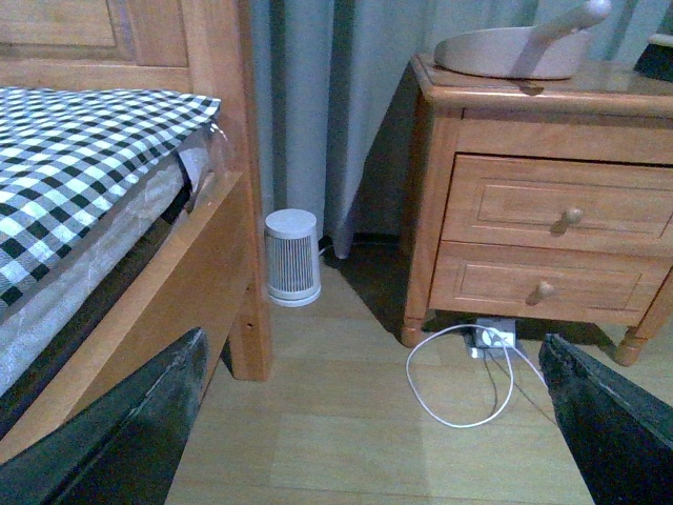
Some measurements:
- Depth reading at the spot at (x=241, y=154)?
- 522 millimetres
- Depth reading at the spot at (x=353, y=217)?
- 1066 millimetres
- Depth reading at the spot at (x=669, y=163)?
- 585 millimetres
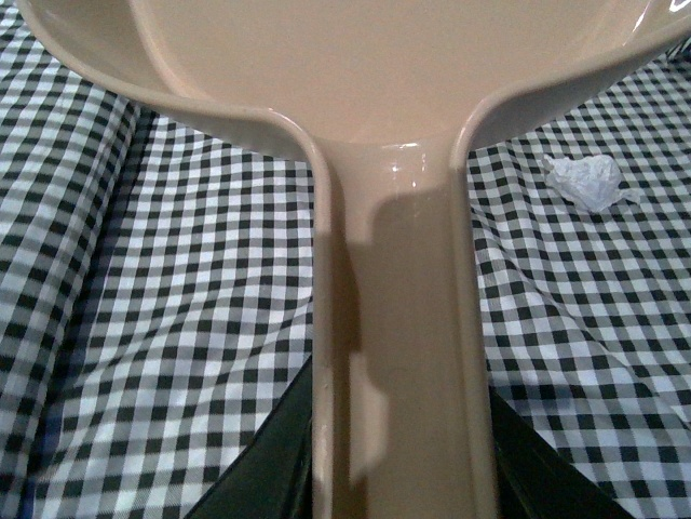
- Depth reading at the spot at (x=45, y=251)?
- 298 millimetres
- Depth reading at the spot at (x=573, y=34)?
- 148 millimetres
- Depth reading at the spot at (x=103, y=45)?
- 147 millimetres
